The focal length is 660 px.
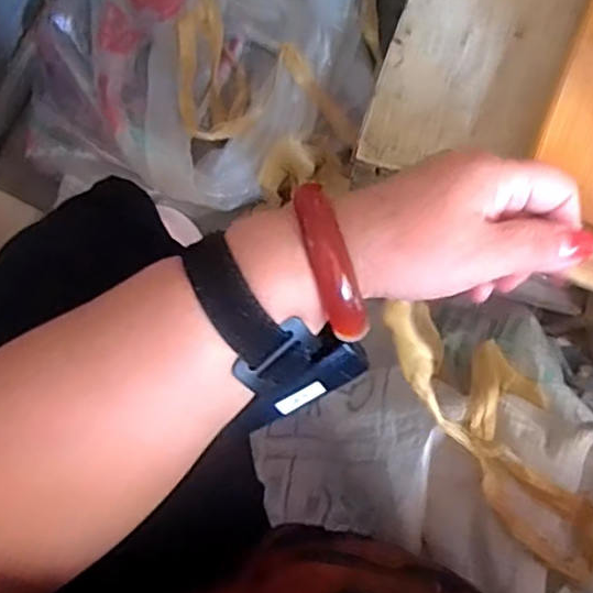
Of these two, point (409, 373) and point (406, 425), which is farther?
point (406, 425)

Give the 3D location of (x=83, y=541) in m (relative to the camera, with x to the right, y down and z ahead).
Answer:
(-0.090, 0.103, 0.303)

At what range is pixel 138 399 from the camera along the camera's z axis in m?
0.28

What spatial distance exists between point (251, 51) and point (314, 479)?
0.56 m

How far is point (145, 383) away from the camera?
0.908 feet

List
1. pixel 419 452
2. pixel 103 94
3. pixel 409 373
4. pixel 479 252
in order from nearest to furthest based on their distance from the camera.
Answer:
pixel 479 252
pixel 409 373
pixel 419 452
pixel 103 94

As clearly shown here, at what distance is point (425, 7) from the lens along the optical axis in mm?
392

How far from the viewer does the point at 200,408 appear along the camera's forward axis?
11.41 inches

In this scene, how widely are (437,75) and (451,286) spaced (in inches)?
6.80

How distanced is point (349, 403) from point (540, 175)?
13.60 inches

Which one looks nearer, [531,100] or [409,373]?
[531,100]

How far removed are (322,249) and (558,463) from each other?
35.2 cm

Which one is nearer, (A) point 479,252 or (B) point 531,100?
(A) point 479,252

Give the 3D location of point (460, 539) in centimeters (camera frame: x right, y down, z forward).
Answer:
(13.1, 19.2, 54.5)

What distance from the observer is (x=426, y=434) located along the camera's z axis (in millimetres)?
535

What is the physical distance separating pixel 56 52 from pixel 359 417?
60.2 cm

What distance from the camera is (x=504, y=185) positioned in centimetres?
27.2

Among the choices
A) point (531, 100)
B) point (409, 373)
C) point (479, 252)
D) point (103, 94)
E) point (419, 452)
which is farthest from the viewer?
point (103, 94)

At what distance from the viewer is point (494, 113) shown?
377mm

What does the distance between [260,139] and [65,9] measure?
0.30 metres

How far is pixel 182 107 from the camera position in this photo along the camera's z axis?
0.81 m

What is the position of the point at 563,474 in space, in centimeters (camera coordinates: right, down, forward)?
(21.0, 13.8, 52.6)

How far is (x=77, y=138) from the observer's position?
32.68 inches
